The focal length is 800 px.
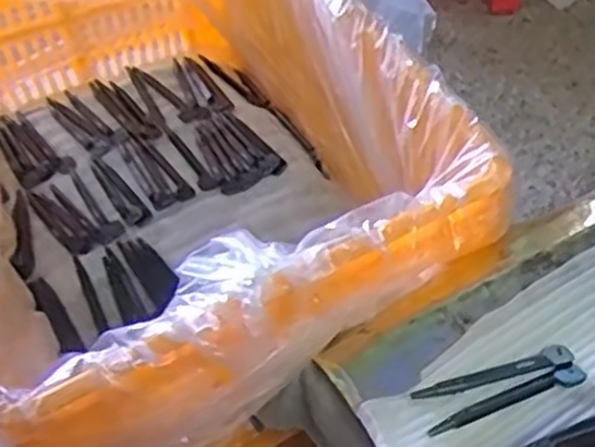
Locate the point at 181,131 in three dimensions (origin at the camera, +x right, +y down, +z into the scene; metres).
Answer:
(-0.106, -0.085, 0.804)

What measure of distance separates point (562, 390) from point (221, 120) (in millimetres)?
474

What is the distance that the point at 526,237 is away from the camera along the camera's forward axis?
20.38 inches

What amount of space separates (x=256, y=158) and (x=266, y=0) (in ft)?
0.450

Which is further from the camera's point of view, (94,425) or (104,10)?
(104,10)

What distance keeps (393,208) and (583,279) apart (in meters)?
0.128

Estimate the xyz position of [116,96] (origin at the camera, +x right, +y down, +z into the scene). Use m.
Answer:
(-0.176, -0.123, 0.859)

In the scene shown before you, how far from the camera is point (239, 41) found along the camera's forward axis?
0.838 m

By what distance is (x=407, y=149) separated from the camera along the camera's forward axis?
1.895 ft

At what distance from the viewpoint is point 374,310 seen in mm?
495

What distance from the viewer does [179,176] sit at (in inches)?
29.68

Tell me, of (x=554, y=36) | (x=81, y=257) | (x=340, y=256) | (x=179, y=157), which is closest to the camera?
(x=340, y=256)

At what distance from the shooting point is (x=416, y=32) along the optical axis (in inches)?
34.42

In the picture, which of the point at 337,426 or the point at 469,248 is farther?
the point at 469,248

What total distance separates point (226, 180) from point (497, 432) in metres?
0.400

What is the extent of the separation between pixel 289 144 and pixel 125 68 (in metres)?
0.189

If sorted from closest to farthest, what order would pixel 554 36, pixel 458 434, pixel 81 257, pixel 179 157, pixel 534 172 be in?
pixel 458 434 → pixel 81 257 → pixel 179 157 → pixel 534 172 → pixel 554 36

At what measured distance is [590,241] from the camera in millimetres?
504

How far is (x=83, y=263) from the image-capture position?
700mm

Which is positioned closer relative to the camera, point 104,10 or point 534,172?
point 104,10

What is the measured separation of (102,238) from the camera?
0.714 meters

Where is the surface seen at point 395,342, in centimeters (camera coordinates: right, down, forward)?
(5.8, 7.0, 46.4)

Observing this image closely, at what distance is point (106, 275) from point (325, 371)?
0.309 metres
